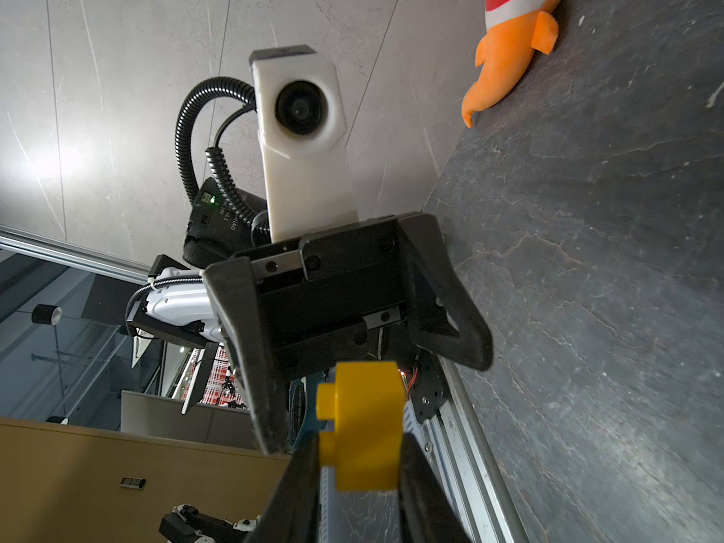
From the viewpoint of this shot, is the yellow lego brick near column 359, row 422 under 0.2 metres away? yes
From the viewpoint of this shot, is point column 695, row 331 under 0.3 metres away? yes
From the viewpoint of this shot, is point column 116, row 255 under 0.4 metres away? no
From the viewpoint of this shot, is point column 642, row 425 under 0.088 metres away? no
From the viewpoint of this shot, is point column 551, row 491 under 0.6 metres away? yes
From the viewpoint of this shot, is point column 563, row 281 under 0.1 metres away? no
